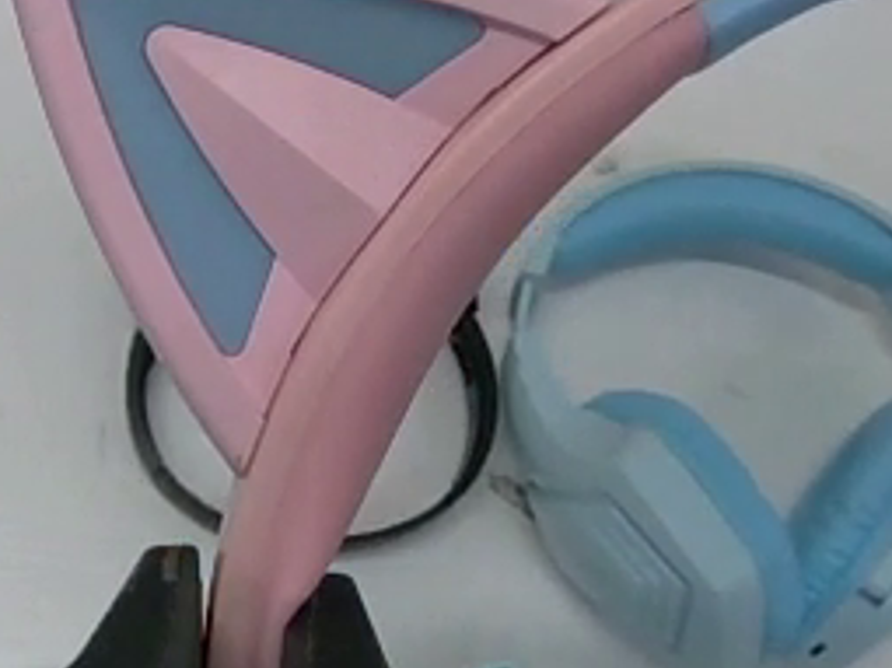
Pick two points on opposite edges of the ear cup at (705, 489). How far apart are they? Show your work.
Physical size ≈ 10.2 cm
Edges: (631, 388), (799, 616)
Apparent size = √((799 - 631)² + (616 - 388)²) = 283 px
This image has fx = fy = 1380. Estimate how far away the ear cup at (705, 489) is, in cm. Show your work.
Depth = focal length · physical size / apparent size = 1380 · 10.2 / 283 = 49.7 cm
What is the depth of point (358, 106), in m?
0.12
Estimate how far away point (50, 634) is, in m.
0.52
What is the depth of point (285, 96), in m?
0.12
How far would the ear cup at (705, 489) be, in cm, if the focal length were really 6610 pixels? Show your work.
Depth = focal length · physical size / apparent size = 6610 · 10.2 / 283 = 238.2 cm
